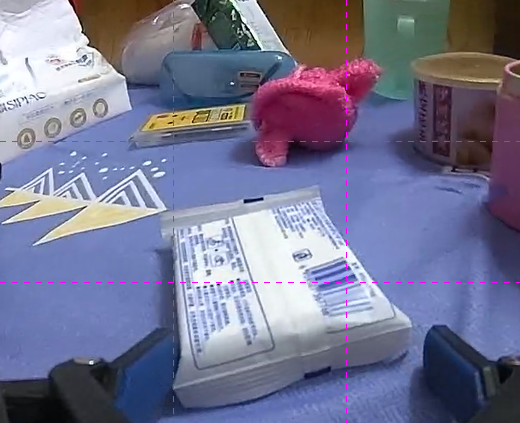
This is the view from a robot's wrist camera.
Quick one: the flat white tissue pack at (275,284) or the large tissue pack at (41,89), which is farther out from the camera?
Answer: The large tissue pack.
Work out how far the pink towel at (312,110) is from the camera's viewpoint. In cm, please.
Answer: 30 cm.
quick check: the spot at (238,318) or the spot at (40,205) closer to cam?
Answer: The spot at (238,318).
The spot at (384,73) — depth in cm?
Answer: 41 cm.
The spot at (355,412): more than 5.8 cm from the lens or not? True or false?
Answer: True.
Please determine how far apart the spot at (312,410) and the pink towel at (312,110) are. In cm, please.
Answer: 20 cm.
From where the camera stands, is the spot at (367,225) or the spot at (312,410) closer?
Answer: The spot at (312,410).
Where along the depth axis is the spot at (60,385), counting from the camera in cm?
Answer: 8 cm.
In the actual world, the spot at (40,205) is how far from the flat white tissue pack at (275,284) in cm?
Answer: 21 cm.
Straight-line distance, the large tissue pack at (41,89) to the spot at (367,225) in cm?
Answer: 31 cm.
